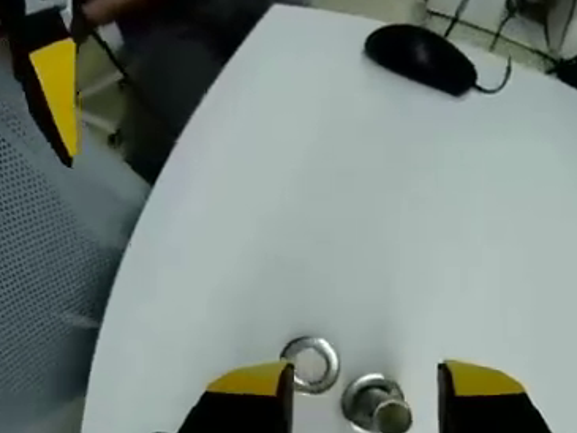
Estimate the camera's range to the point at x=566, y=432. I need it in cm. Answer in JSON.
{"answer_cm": 14.1}
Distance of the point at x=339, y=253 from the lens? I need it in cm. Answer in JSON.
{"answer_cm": 21.7}
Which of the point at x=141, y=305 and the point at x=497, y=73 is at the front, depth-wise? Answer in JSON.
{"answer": "point at x=141, y=305"}
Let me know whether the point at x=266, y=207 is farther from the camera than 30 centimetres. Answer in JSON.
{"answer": false}
